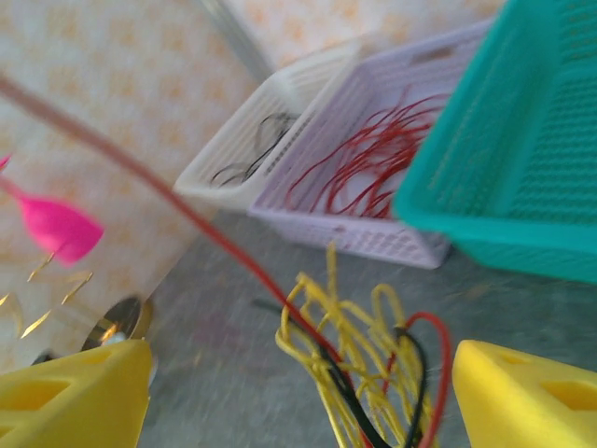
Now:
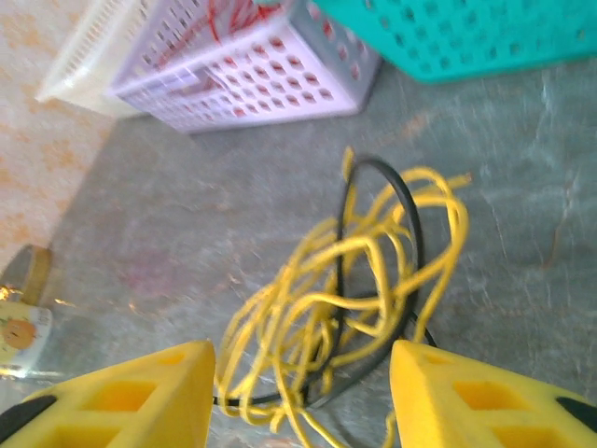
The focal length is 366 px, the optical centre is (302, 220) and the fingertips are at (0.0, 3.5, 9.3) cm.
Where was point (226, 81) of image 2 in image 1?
[351, 232]
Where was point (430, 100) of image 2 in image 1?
[487, 277]
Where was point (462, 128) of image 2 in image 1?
[507, 302]
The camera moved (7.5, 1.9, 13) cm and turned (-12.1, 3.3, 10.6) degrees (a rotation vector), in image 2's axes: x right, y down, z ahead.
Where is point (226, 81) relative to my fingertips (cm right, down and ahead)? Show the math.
Same point in image 1: (351, 232)
Lens distortion: small
With the camera's turn undone = (351, 232) rotated by (12.1, -3.3, -10.6) degrees = (325, 147)
Disparity in x = 325 - 226 = 99 px
Pixels from centre = 325 - 302 = 23 px
Depth = (focal length * move right - pixels from centre * move ahead) / disparity = (366 * 7.5 - 23 * 13) / 99 = (2745 - 299) / 99 = 2446 / 99 = 24.7 cm
Right of the camera = (x - centre x) * depth / focal length = (226 - 302) * 24.7 / 366 = -5.1 cm
Down from the camera = (y - centre y) * depth / focal length = (81 - 220) * 24.7 / 366 = -9.4 cm
From the fingertips = (right, down, depth) - fingertips = (-5.1, -9.4, 24.7) - (0.0, 3.5, 9.3) = (-5.1, -12.9, 15.4) cm
Between the fingers? no
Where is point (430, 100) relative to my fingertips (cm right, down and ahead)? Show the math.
Same point in image 1: (487, 277)
Lens distortion: small
With the camera's turn undone = (487, 277) rotated by (12.1, -3.3, -10.6) degrees = (461, 167)
Disparity in y = 167 - 100 = 67 px
Pixels from centre = 167 - 220 = -53 px
Depth = (focal length * move down - pixels from centre * move ahead) / disparity = (366 * 1.9 - (-53) * 13) / 67 = (695.4 - (-689)) / 67 = 1384.4 / 67 = 20.7 cm
Right of the camera = (x - centre x) * depth / focal length = (430 - 302) * 20.7 / 366 = 7.2 cm
Down from the camera = (y - centre y) * depth / focal length = (100 - 220) * 20.7 / 366 = -6.8 cm
From the fingertips = (right, down, depth) - fingertips = (7.2, -6.8, 20.7) - (0.0, 3.5, 9.3) = (7.2, -10.3, 11.4) cm
Between the fingers? no
